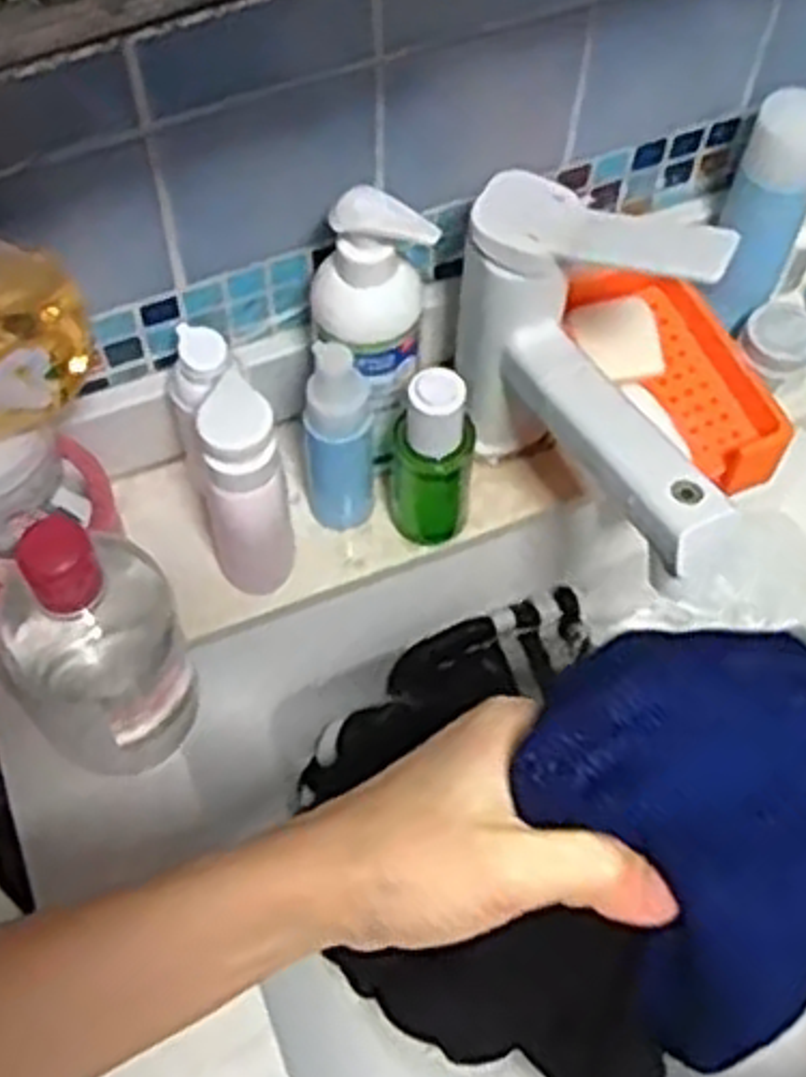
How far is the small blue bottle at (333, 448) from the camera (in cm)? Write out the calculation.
Edge pixels: (338, 343), (338, 531)
Real size ~ 9.1 cm
Size in the image = 531 - 343 = 188 px
Focal length ~ 1250 px
Depth = focal length * real size / size in the image = 1250 * 9.1 / 188 = 60.5 cm
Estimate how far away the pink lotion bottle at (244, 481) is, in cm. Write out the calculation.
Edge pixels: (226, 372), (261, 596)
Real size ~ 10.5 cm
Size in the image = sqrt((261 - 226)**2 + (596 - 372)**2) = 227 px
Depth = focal length * real size / size in the image = 1250 * 10.5 / 227 = 57.8 cm
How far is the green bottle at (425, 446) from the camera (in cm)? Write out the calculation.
Edge pixels: (442, 366), (419, 546)
Real size ~ 8.7 cm
Size in the image = sqrt((442 - 419)**2 + (546 - 366)**2) = 181 px
Depth = focal length * real size / size in the image = 1250 * 8.7 / 181 = 60.1 cm
